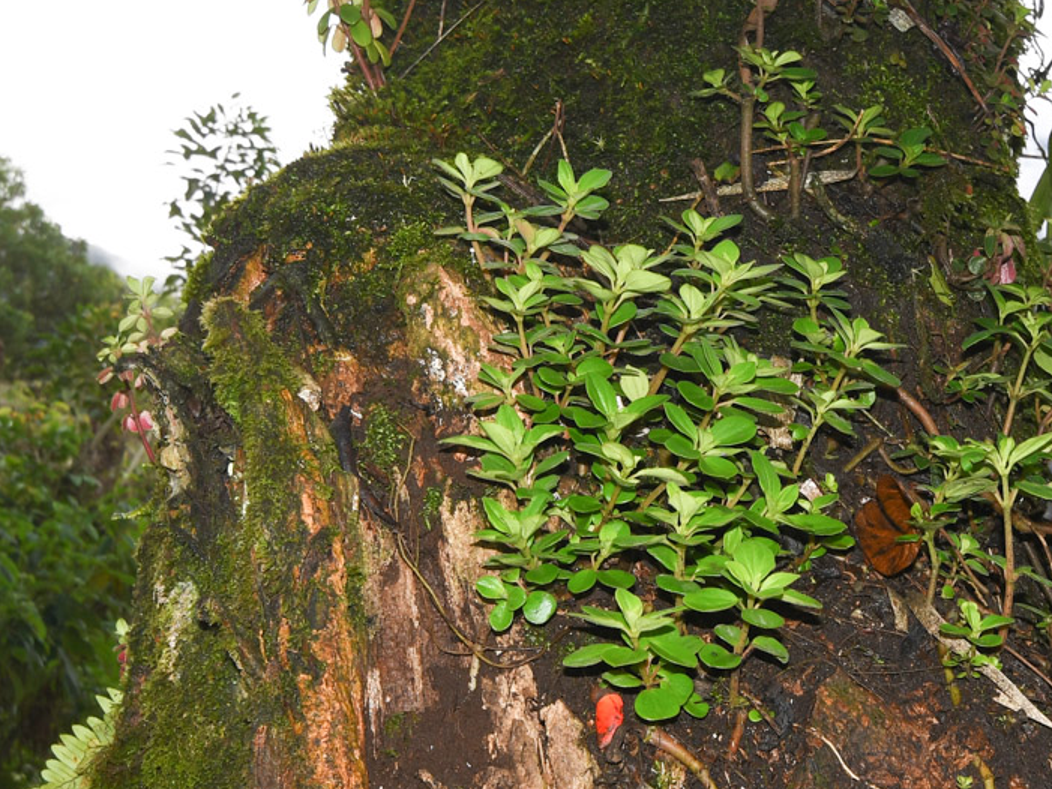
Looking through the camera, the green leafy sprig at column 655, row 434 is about 28.0 inches away.
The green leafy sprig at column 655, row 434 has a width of 7.9 inches.
